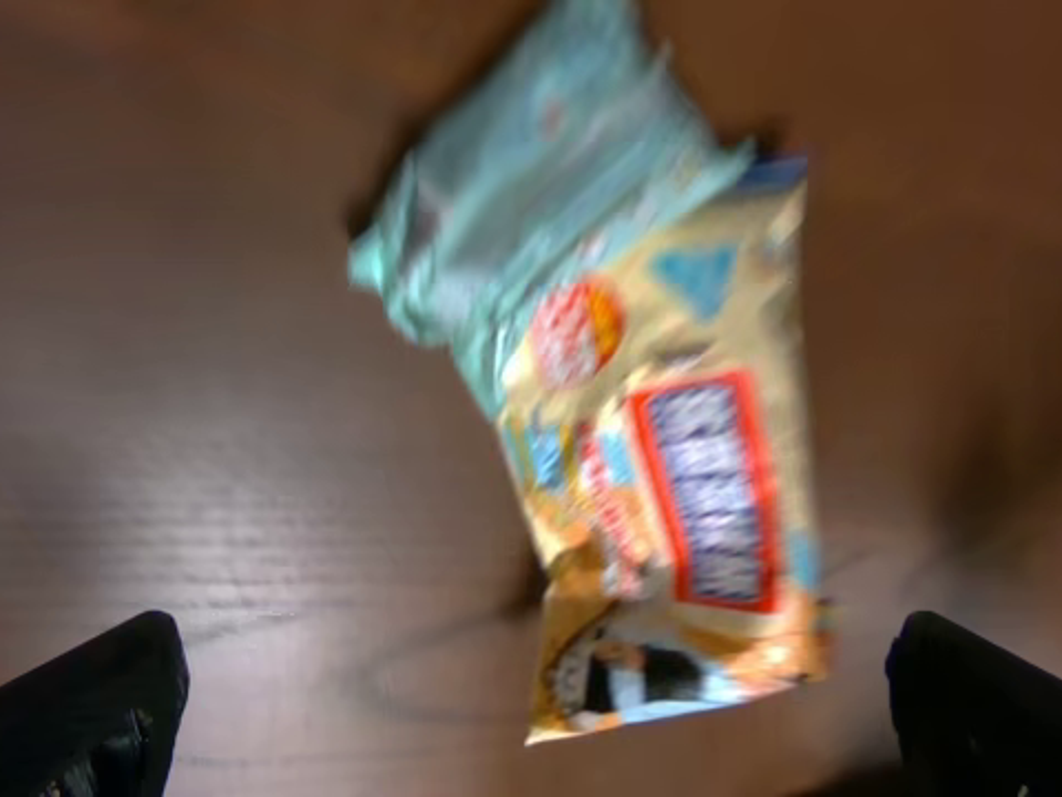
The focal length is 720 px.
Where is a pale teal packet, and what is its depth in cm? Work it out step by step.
Pixel: (571, 158)
Edges: (400, 330), (664, 71)
Apparent size = sqrt((664 - 400)**2 + (330 - 71)**2) = 370 px
Physical size ~ 11.5 cm
Distance from the camera = focal length * physical size / apparent size = 720 * 11.5 / 370 = 22.4 cm
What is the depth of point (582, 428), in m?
0.251
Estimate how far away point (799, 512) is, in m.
0.247
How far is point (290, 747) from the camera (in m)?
0.296
